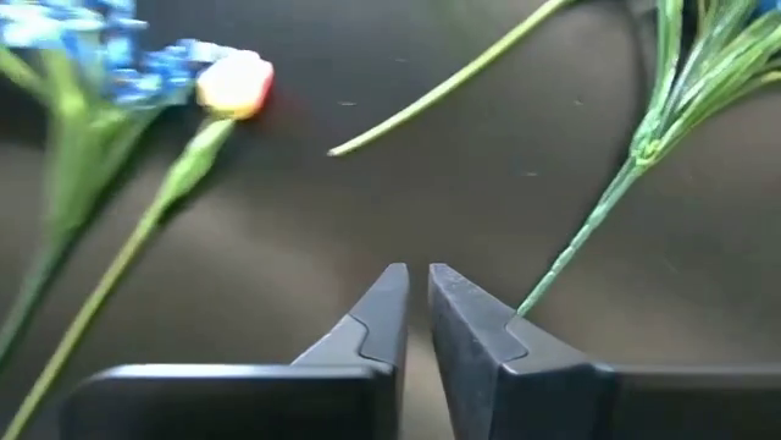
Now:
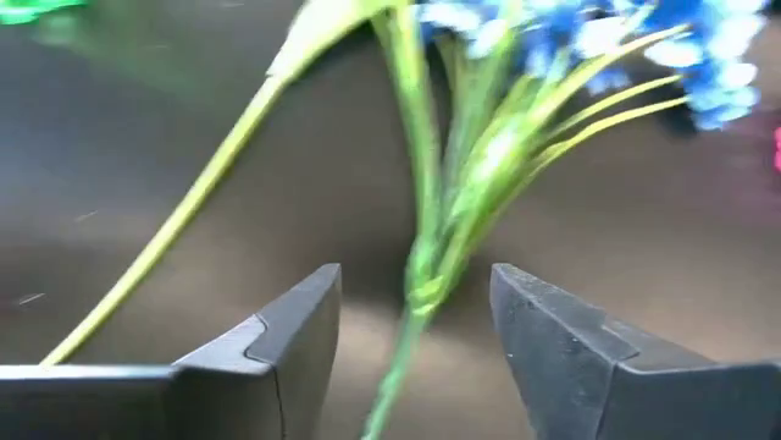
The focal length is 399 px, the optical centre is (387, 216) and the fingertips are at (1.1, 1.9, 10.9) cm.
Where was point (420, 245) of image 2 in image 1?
[652, 116]
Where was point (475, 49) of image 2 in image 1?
out of view
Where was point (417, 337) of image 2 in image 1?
[634, 180]
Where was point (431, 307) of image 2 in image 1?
[652, 160]
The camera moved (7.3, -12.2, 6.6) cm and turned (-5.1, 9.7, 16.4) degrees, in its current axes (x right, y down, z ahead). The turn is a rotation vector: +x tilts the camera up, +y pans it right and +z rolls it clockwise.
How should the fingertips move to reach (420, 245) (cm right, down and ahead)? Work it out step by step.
Match in image 1: (652, 116)
Lens distortion: small
Without the rotation = (652, 116) rotated by (5.1, -9.7, -16.4) degrees = (531, 29)
Disparity in y = 29 - 245 = -216 px
Pixels from centre = 29 - 216 = -187 px
Depth = (focal length * move down - pixels from centre * move ahead) / disparity = (399 * (-12.2) - (-187) * 6.6) / (-216) = (-4867.8 - (-1234.2)) / (-216) = -3633.6 / (-216) = 16.8 cm
Right of the camera = (x - centre x) * depth / focal length = (420 - 387) * 16.8 / 399 = 1.4 cm
Down from the camera = (y - centre y) * depth / focal length = (245 - 216) * 16.8 / 399 = 1.2 cm
From the fingertips = (right, down, depth) - fingertips = (1.4, 1.2, 16.8) - (1.1, 1.9, 10.9) = (0.3, -0.7, 5.9) cm
Would the fingertips close on that exact spot? no
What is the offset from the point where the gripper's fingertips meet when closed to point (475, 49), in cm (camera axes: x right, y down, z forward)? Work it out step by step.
Match in image 1: out of view, so can't triangulate
Estimated depth ~ 16.0 cm
Right of the camera = (x - centre x) * depth / focal length = (475 - 387) * 16.0 / 399 = 3.5 cm
Down from the camera = (y - centre y) * depth / focal length = (49 - 216) * 16.0 / 399 = -6.7 cm
From the fingertips = (right, down, depth) - fingertips = (3.5, -6.7, 16.0) - (1.1, 1.9, 10.9) = (2.4, -8.6, 5.1) cm
Would the fingertips close on that exact spot? no
